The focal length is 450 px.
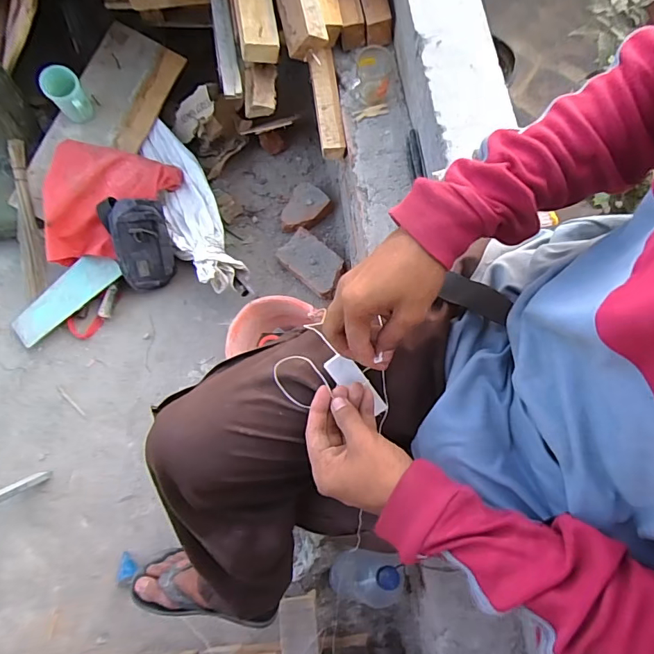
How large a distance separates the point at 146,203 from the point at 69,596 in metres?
0.92

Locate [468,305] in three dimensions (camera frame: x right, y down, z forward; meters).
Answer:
(0.124, -0.019, 0.387)

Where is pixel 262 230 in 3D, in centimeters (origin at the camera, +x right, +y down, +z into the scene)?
(-17.9, -26.7, 124.3)

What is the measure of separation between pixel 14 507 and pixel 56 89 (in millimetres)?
1011

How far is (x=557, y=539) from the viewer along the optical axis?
0.936ft

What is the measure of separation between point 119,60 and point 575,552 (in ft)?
4.88

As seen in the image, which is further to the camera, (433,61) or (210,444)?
(433,61)

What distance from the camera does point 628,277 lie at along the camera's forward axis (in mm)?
256

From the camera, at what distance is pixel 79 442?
1.13 metres

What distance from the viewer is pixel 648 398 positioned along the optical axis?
24.1 centimetres

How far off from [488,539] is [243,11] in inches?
37.83

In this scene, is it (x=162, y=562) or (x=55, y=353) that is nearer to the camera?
(x=162, y=562)

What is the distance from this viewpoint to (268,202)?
4.179 feet

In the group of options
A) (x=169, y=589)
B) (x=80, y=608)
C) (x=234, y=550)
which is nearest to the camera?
(x=234, y=550)

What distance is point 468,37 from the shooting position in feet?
2.35

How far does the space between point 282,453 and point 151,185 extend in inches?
38.82

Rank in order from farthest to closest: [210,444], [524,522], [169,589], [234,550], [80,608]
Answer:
[80,608], [169,589], [234,550], [210,444], [524,522]

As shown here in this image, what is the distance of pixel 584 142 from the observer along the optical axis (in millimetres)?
294

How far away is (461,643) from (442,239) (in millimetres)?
582

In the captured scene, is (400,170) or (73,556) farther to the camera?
(73,556)

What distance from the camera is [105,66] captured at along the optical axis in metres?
1.25

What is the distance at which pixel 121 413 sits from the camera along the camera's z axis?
1139mm

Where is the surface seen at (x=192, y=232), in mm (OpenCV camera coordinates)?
(-334, -235, 1126)
